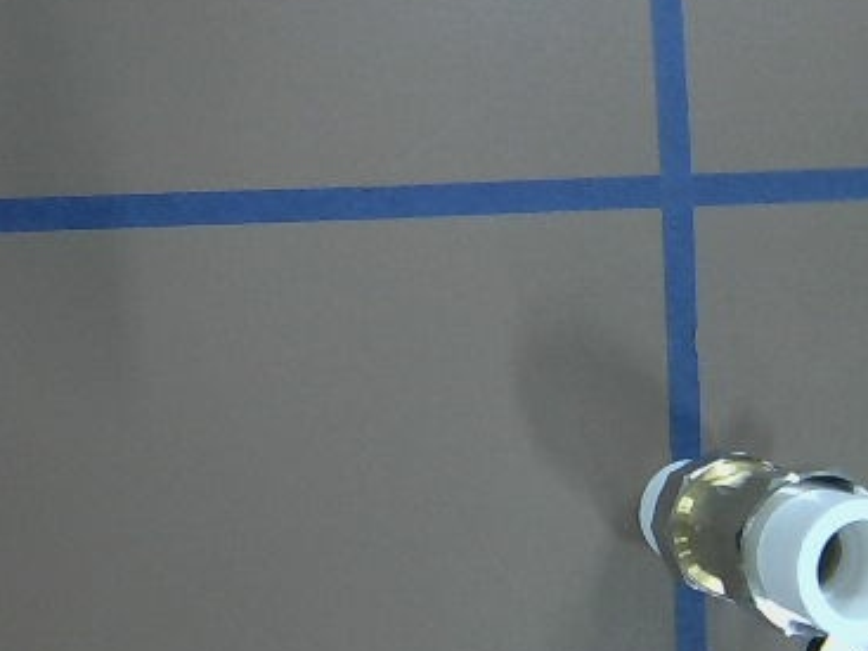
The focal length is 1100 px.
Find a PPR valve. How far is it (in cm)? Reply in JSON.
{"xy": [817, 552], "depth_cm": 25.1}
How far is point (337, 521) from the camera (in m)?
0.337
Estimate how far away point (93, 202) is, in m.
0.329
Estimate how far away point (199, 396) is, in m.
0.333
